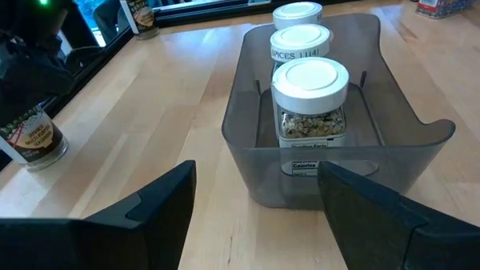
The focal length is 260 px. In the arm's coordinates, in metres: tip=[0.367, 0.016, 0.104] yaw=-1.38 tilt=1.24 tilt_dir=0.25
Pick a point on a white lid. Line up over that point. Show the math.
White lid: pixel (310, 80)
Going straight down, the gripper lands: below the image
Gap right in the image ≈ 0.041 m
Gap up in the image ≈ 0.063 m
Image right, in the arm's axes = (cos(yaw), sin(yaw)) = (cos(-1.38), sin(-1.38)) = (0.190, -0.982)
Image up, in the arm's axes = (-sin(yaw), cos(yaw)) = (0.982, 0.190)
Move = gap right × image right + gap up × image up = 0.041 × (0.190, -0.982) + 0.063 × (0.982, 0.190) = (0.070, -0.028) m
New position = tip + move = (0.367, 0.016) + (0.070, -0.028) = (0.437, -0.012) m
Distance to move = √(0.070² + (-0.028)²) = 0.075 m
Lined up already (within 0.02 m)? 0.075 ≥ 0.02, so no
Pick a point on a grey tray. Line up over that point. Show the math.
Grey tray: pixel (398, 156)
Going straight down, the gripper lands: below the image
Gap right in the image ≈ 0.082 m
Gap up in the image ≈ 0.030 m
Image right, in the arm's axes = (cos(yaw), sin(yaw)) = (cos(-1.38), sin(-1.38)) = (0.190, -0.982)
Image up, in the arm's axes = (-sin(yaw), cos(yaw)) = (0.982, 0.190)
Move = gap right × image right + gap up × image up = 0.082 × (0.190, -0.982) + 0.030 × (0.982, 0.190) = (0.045, -0.075) m
New position = tip + move = (0.367, 0.016) + (0.045, -0.075) = (0.412, -0.059) m
Distance to move = √(0.045² + (-0.075)²) = 0.087 m
Lined up already (within 0.02 m)? 0.087 ≥ 0.02, so no
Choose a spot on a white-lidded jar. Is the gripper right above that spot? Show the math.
White-lidded jar: pixel (299, 13)
Going straight down, the gripper lands: below the image
Gap right in the image ≈ 0.058 m
Gap up in the image ≈ 0.171 m
Image right, in the arm's axes = (cos(yaw), sin(yaw)) = (cos(-1.38), sin(-1.38)) = (0.190, -0.982)
Image up, in the arm's axes = (-sin(yaw), cos(yaw)) = (0.982, 0.190)
Move = gap right × image right + gap up × image up = 0.058 × (0.190, -0.982) + 0.171 × (0.982, 0.190) = (0.179, -0.024) m
New position = tip + move = (0.367, 0.016) + (0.179, -0.024) = (0.546, -0.008) m
Distance to move = √(0.179² + (-0.024)²) = 0.181 m
Lined up (within 0.02 m)? 0.181 ≥ 0.02, so no
